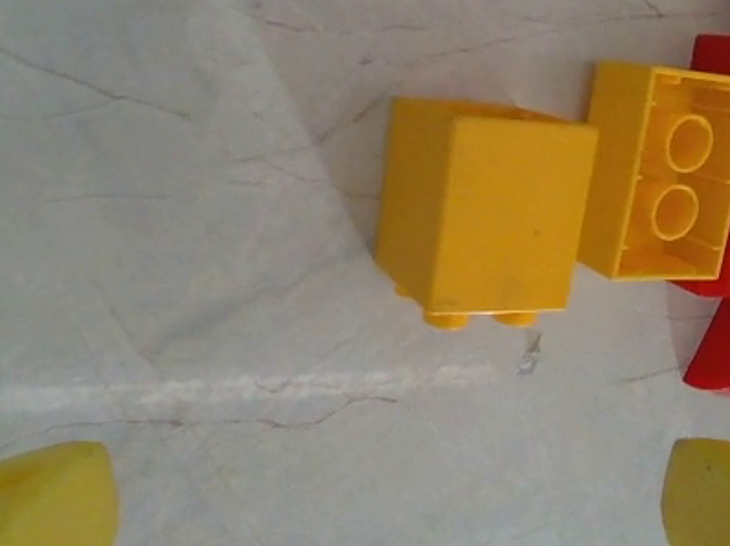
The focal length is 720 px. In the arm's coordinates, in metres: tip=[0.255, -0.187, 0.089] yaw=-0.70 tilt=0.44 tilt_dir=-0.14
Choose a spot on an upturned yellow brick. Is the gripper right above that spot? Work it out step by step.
Upturned yellow brick: at (673, 173)
Going straight down, the gripper lands at: (262, 299)
Offset right in the picture: about 0.091 m
Offset up in the picture: about 0.026 m
Picture right, in the arm's axes = (cos(yaw), sin(yaw)) = (cos(-0.70), sin(-0.70)) = (0.765, -0.644)
Picture up, in the arm's axes = (-sin(yaw), cos(yaw)) = (0.644, 0.765)
Move = offset right * picture right + offset up * picture up = 0.091 * (0.765, -0.644) + 0.026 * (0.644, 0.765) = (0.086, -0.039) m
New position = tip + move = (0.255, -0.187) + (0.086, -0.039) = (0.341, -0.226) m
Length of the move = sqrt(0.086^2 + (-0.039)^2) = 0.094 m
Lined up (within 0.02 m)? 0.094 >= 0.02, so no
